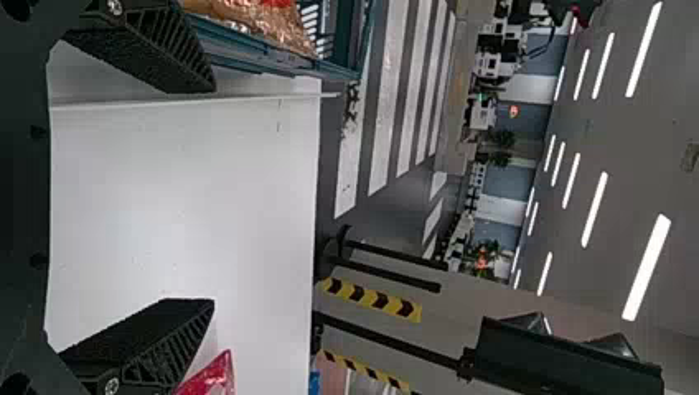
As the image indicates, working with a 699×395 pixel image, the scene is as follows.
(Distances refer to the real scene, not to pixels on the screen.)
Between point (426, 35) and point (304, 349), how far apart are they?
13.675 ft

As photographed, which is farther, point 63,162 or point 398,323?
point 398,323

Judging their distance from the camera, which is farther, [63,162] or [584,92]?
[584,92]

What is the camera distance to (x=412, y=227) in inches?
234.25

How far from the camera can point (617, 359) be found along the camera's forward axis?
1.510 metres

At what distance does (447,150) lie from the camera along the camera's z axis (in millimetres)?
6757

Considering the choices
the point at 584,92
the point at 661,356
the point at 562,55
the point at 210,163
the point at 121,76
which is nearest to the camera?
the point at 121,76

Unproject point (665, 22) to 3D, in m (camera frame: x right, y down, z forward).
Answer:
(3.995, -2.206, 4.500)

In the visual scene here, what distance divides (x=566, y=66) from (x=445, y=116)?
26.546ft

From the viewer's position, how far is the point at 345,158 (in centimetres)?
276.7

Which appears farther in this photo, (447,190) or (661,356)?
(447,190)

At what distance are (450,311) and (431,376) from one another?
0.489 meters

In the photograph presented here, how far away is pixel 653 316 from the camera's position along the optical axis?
3.237 meters

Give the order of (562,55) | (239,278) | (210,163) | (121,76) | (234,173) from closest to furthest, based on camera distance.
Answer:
1. (121,76)
2. (210,163)
3. (234,173)
4. (239,278)
5. (562,55)

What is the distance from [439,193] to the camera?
8035 millimetres

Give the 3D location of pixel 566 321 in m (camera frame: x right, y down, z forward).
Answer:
(1.584, 0.925, 2.594)

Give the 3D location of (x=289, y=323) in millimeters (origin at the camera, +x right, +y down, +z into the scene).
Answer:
(-127, 269, 751)

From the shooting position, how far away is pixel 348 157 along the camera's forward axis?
2.830 meters

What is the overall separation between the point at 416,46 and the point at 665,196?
9.660 ft

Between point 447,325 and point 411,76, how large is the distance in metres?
2.676

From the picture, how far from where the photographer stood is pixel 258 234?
0.589 metres

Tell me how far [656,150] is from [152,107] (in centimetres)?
505.8

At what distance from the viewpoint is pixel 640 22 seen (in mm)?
5428
